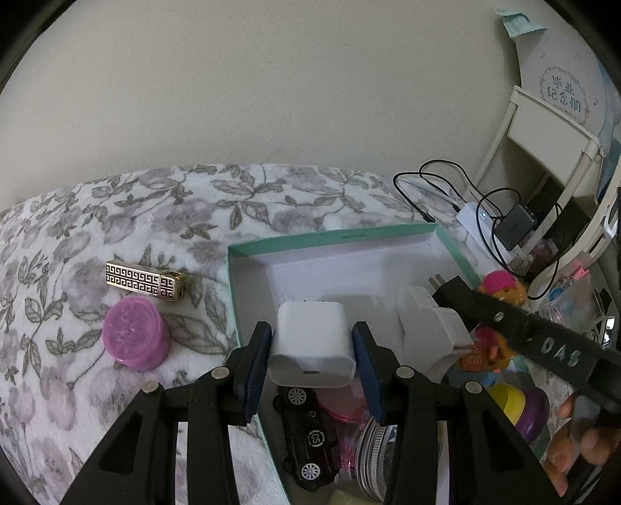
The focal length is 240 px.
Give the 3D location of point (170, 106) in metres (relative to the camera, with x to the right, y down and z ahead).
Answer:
(-0.202, -0.234, 0.244)

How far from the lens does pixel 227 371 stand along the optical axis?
78 mm

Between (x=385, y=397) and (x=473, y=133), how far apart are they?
1.692ft

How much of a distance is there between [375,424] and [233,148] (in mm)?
376

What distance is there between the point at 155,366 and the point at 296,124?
1.148ft

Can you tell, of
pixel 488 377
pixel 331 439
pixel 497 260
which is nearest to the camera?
pixel 331 439

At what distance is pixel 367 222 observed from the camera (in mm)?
263

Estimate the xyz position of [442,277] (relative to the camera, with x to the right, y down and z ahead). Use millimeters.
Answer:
(145, 12, 231)

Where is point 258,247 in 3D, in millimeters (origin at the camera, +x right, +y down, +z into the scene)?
(-40, -16, 185)

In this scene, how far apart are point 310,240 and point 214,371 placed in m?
0.143

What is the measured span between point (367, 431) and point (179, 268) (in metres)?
0.188

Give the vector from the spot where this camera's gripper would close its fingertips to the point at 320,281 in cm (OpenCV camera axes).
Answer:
(1.0, -2.2, 7.0)

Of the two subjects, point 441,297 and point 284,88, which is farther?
point 284,88

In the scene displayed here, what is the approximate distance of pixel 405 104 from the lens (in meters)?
0.302

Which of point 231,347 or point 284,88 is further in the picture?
point 284,88

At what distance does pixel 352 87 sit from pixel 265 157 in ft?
0.584

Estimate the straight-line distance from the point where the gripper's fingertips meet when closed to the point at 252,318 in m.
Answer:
0.057

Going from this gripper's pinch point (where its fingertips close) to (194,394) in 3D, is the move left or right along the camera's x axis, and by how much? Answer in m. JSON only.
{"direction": "left", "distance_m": 0.038}

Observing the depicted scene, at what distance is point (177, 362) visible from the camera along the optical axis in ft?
0.460

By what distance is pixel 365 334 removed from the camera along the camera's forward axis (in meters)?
0.107

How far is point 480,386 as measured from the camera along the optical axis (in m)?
0.062

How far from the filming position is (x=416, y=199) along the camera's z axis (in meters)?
0.331

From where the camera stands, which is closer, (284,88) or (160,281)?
(160,281)

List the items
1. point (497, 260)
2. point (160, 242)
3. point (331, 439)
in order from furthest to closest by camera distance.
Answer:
1. point (497, 260)
2. point (160, 242)
3. point (331, 439)

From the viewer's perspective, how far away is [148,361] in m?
0.122

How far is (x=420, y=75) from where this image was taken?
10.23 inches

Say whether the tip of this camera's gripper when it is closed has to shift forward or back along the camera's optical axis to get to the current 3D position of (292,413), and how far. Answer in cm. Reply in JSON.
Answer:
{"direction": "back", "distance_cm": 2.1}
